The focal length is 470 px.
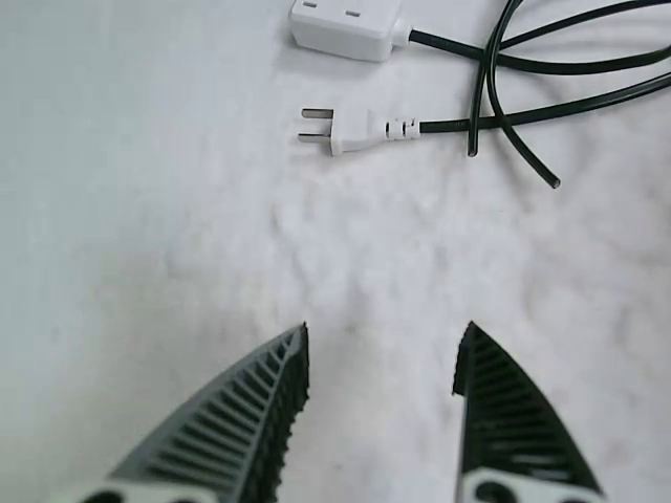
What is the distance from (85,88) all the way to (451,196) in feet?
0.69

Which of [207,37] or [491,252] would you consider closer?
[491,252]

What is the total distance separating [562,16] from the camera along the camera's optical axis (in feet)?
0.69

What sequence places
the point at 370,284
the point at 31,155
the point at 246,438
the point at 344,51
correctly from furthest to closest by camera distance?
the point at 31,155, the point at 344,51, the point at 370,284, the point at 246,438

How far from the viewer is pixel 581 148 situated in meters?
0.19

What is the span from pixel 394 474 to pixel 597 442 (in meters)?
0.07

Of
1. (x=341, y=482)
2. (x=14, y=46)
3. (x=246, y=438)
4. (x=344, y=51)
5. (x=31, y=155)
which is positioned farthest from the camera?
(x=14, y=46)

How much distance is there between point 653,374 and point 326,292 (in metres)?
0.12

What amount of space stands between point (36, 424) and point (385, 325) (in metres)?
0.15

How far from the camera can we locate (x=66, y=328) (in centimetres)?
21.4

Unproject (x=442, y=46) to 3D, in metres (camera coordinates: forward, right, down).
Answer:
(0.214, 0.048, -0.092)

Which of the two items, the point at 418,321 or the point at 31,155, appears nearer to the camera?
the point at 418,321

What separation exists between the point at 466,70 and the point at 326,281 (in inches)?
4.46

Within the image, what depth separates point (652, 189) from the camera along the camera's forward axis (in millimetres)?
177

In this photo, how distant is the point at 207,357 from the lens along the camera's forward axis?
194mm

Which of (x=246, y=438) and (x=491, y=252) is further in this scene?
(x=491, y=252)

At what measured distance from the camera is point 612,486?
149 millimetres

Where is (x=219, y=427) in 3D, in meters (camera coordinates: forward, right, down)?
(0.090, -0.022, 0.033)

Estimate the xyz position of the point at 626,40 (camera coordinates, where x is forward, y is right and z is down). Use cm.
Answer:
(20.0, 12.2, -8.9)

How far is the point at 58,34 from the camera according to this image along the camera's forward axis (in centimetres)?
28.5

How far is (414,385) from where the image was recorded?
173mm

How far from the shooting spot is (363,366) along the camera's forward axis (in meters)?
0.18

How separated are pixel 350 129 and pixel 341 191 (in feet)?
0.09
